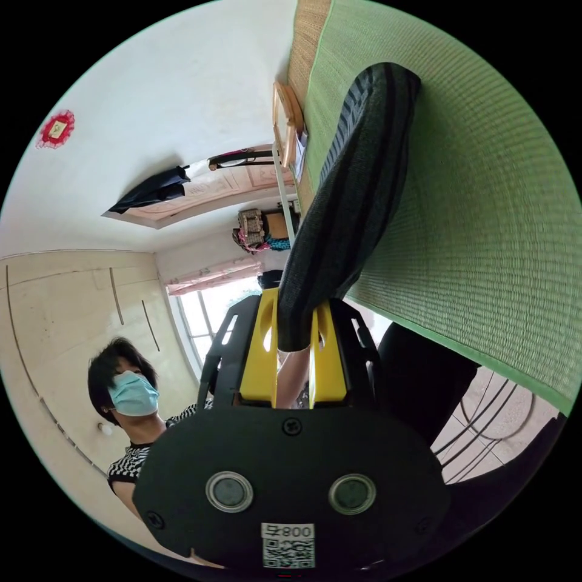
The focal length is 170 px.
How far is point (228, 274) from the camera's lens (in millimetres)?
3492

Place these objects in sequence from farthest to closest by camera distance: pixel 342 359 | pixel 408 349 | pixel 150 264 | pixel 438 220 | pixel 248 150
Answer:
pixel 150 264 → pixel 248 150 → pixel 408 349 → pixel 438 220 → pixel 342 359

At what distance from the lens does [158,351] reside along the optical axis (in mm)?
3022

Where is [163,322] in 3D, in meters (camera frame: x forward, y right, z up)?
(3.378, -3.151, -0.614)

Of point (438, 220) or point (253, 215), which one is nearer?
point (438, 220)

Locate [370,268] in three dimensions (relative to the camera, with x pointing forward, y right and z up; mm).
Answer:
(360, 170, 64)

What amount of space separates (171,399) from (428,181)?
4869 millimetres

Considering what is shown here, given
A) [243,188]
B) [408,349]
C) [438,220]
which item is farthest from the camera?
[243,188]

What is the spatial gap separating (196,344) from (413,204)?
5031 millimetres

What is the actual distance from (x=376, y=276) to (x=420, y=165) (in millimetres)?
232

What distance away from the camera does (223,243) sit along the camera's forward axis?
3.332 metres

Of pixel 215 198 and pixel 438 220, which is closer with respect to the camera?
pixel 438 220

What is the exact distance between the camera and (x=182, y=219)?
6.845ft

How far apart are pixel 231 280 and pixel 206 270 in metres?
0.634

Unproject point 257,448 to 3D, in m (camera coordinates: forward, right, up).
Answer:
(0.039, -0.011, -0.045)

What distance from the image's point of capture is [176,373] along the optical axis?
3435 mm

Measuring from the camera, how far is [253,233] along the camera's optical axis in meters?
2.515

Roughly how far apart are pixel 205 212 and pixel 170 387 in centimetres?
382.1

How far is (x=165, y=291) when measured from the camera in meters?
3.473

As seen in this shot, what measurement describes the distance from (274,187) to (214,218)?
3.662ft

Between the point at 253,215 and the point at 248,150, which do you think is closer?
the point at 248,150

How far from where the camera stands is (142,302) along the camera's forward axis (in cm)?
276.0

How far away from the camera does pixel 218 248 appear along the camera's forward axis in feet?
10.985
